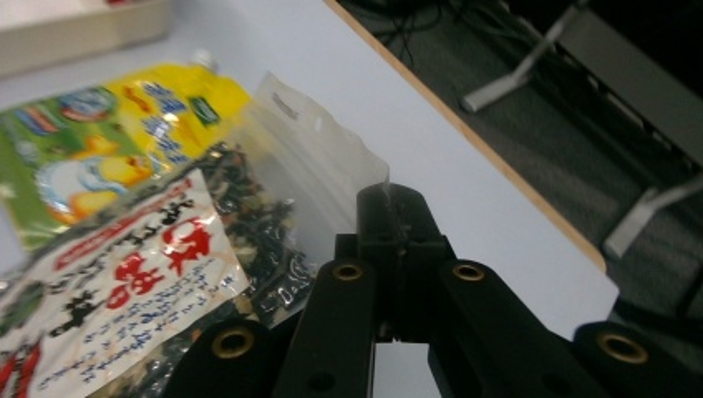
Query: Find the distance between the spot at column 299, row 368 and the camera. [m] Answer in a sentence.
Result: It's roughly 0.050 m from the lens.
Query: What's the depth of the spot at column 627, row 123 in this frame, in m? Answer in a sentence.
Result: It's roughly 1.786 m from the lens.
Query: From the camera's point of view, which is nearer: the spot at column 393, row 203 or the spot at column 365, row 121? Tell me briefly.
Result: The spot at column 393, row 203, it seems.
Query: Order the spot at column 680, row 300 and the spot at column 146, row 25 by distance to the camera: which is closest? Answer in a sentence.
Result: The spot at column 146, row 25 is nearer the lens.
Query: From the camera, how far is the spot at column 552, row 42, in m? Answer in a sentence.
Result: It's 1.457 m away.
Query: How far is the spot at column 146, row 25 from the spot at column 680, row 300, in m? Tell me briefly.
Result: ~1.791 m
